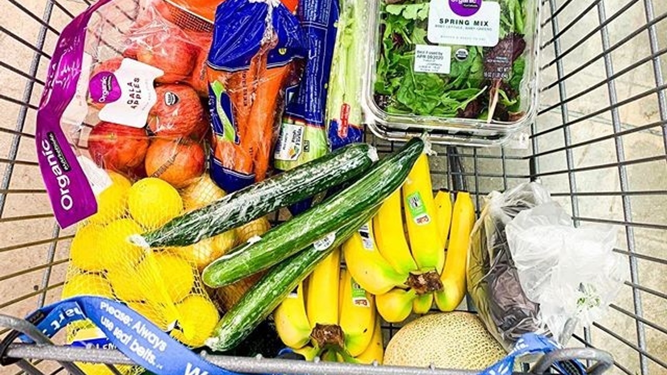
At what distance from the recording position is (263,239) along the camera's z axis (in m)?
0.83

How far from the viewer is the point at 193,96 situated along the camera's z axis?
2.99 feet

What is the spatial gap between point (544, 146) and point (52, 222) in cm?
85

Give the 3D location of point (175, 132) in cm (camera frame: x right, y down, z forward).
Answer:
(-21, -7, 90)

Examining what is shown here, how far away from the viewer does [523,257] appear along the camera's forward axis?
2.58 feet

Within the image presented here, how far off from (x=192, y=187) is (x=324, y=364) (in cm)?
39

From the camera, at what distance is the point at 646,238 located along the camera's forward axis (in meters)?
1.16

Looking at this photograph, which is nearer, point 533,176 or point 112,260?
point 112,260

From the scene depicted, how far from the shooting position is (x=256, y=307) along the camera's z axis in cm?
83

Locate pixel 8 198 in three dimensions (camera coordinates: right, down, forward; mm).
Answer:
(-549, 18, 1129)

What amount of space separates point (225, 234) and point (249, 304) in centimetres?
11

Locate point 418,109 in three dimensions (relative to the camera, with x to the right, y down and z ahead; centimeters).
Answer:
(11, -11, 90)

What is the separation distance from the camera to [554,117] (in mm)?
1134

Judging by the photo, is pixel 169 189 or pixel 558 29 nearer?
pixel 169 189

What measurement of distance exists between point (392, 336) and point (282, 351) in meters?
0.18

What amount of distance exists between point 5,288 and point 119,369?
1.29 ft

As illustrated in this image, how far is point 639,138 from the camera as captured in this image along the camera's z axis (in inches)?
45.9

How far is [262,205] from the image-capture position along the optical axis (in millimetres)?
845

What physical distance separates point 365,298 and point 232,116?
302 millimetres

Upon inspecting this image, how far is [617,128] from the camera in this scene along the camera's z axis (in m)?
0.88

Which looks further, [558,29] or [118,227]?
[558,29]
